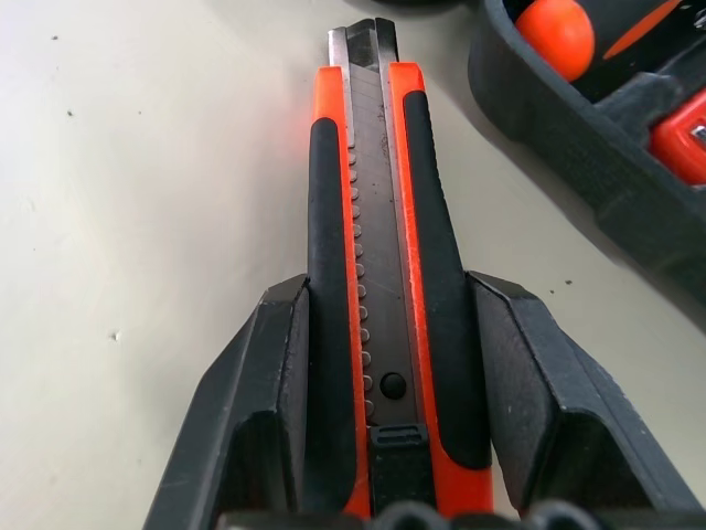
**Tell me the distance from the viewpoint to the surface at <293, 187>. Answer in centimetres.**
11.1 centimetres.

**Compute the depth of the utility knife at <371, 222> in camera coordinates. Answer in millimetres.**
95 millimetres.

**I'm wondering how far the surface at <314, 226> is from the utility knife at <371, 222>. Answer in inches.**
0.5 inches.

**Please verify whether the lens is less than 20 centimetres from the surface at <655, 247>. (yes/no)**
Yes.

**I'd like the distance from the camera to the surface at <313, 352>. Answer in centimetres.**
8.1 centimetres.

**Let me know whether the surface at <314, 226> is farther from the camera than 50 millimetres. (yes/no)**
Yes.

